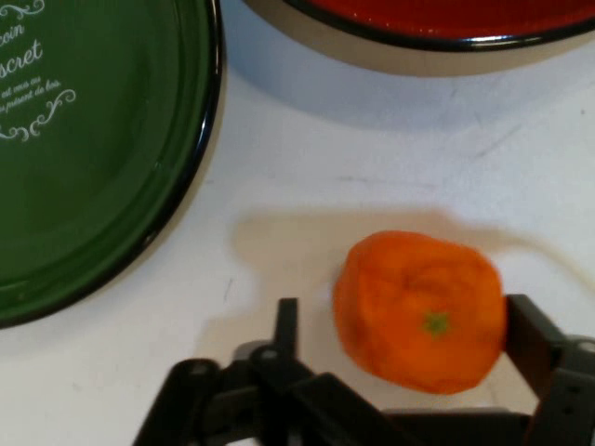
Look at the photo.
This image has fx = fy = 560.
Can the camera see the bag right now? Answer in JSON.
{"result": false}
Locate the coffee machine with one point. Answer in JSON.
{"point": null}
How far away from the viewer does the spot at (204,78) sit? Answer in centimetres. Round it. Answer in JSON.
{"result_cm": 21}
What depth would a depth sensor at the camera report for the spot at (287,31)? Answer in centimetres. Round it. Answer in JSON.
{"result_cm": 24}
